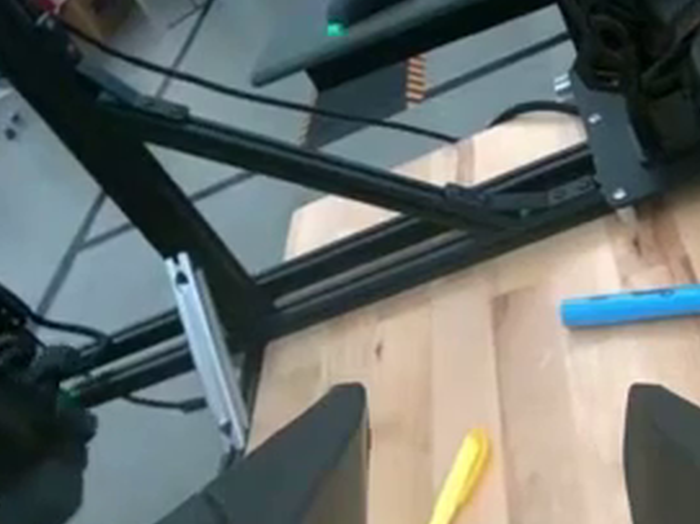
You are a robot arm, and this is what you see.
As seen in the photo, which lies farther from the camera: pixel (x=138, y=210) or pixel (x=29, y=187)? The farther one is pixel (x=29, y=187).
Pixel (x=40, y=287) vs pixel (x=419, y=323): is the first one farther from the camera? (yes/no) Yes
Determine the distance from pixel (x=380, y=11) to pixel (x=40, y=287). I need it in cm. That's roughly 268.5cm.
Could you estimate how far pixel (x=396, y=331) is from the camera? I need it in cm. Estimated at 63.0cm.
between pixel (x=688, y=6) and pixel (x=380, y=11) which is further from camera Pixel (x=380, y=11) sits farther back.
